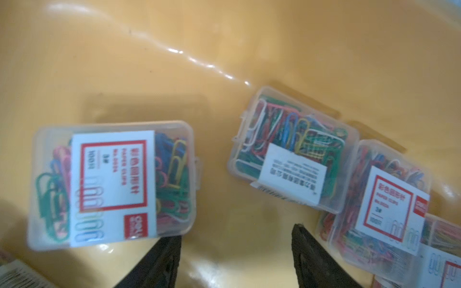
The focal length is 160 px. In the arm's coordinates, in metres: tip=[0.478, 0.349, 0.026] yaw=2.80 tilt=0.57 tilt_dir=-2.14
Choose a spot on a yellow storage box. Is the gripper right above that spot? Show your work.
Yellow storage box: at (224, 50)
Going straight down, the gripper lands at: (232, 227)
Error right in the picture: about -0.008 m
Error up in the picture: about 0.101 m
Picture right, in the arm's axes = (cos(yaw), sin(yaw)) = (cos(2.80), sin(2.80)) = (-0.942, 0.335)
Picture up, in the arm's axes = (-sin(yaw), cos(yaw)) = (-0.335, -0.942)
Move = error right * picture right + error up * picture up = -0.008 * (-0.942, 0.335) + 0.101 * (-0.335, -0.942) = (-0.026, -0.098) m
New position = tip + move = (0.478, 0.349) + (-0.026, -0.098) = (0.452, 0.251) m
Distance to move = sqrt((-0.026)^2 + (-0.098)^2) = 0.101 m
Lined up (within 0.02 m)? 0.101 >= 0.02, so no
